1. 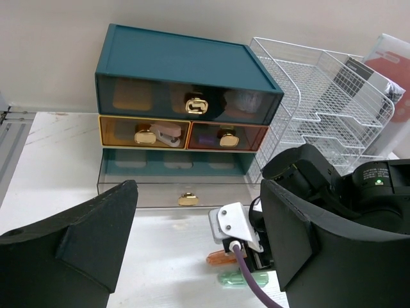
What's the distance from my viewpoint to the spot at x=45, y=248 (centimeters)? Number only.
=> 6.6
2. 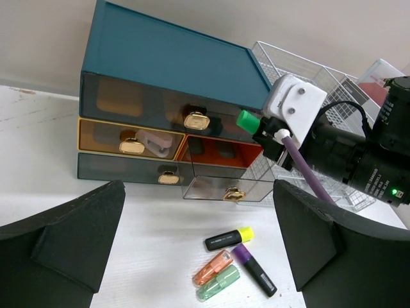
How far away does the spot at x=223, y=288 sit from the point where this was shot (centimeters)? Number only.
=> 42.3
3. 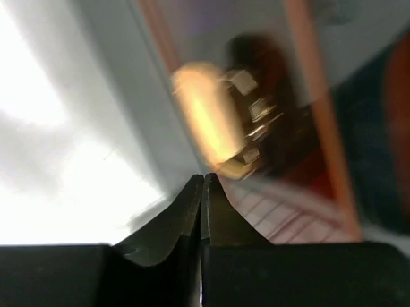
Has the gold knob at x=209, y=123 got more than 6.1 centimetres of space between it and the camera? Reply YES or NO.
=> YES
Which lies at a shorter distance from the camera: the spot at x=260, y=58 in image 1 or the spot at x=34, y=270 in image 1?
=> spot at x=34, y=270 in image 1
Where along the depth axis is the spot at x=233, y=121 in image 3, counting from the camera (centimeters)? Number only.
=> 11.2
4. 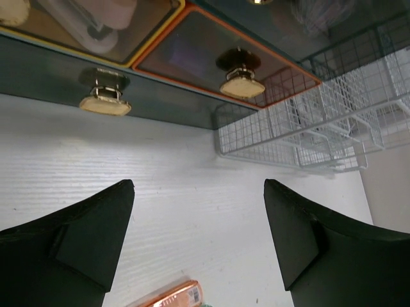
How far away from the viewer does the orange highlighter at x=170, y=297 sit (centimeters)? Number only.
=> 23.5
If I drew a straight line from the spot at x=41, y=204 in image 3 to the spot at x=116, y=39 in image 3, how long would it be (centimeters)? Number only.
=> 10.0
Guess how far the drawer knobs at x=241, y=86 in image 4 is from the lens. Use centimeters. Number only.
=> 20.3
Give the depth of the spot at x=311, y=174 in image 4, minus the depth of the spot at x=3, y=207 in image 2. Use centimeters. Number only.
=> 13.9
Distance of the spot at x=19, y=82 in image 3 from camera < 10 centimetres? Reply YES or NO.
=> NO
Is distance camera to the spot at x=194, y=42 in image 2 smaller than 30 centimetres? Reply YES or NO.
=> NO
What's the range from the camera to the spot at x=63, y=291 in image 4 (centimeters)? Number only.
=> 7.8
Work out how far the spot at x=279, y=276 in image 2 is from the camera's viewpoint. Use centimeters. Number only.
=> 49.0
